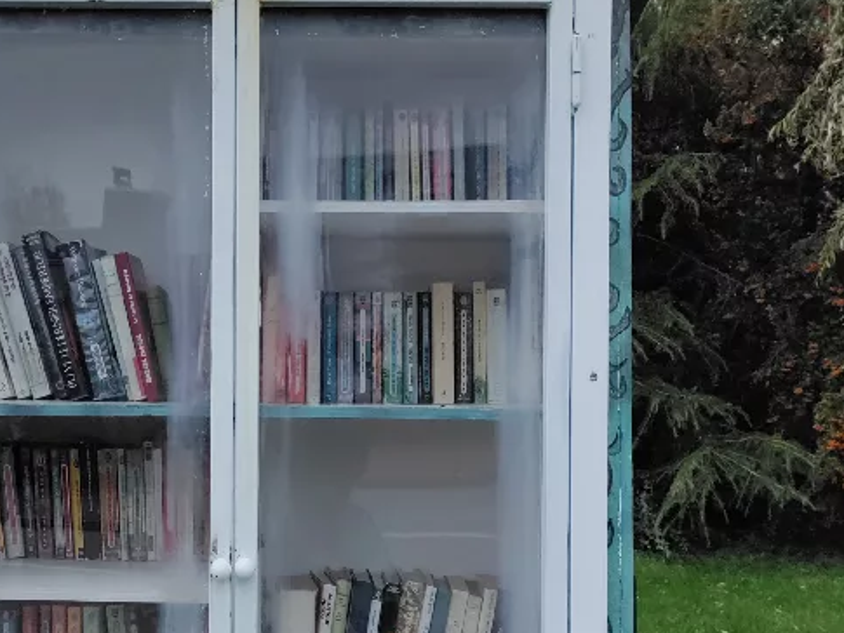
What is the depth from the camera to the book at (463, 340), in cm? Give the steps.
Edge pixels: (463, 290), (463, 404)
True size parallel to the image plane ≈ 17.5 cm
Size in the image = 404 - 290 = 114 px
Focal length ≈ 1390 px
Distance = focal length * true size / size in the image = 1390 * 17.5 / 114 = 213.4 cm
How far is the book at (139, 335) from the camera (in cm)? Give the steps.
Edge pixels: (126, 251), (156, 402)
True size parallel to the image plane ≈ 23.8 cm
Size in the image = sqrt((156 - 126)^2 + (402 - 251)^2) = 154 px
Distance = focal length * true size / size in the image = 1390 * 23.8 / 154 = 214.8 cm
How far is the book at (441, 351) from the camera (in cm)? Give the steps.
Edge pixels: (443, 282), (442, 405)
True size parallel to the image plane ≈ 19.1 cm
Size in the image = sqrt((443 - 442)^2 + (405 - 282)^2) = 123 px
Distance = focal length * true size / size in the image = 1390 * 19.1 / 123 = 215.8 cm
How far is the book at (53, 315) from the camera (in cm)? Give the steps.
Edge pixels: (38, 231), (76, 401)
True size parallel to the image plane ≈ 27.2 cm
Size in the image = sqrt((76 - 38)^2 + (401 - 231)^2) = 174 px
Distance = focal length * true size / size in the image = 1390 * 27.2 / 174 = 217.3 cm
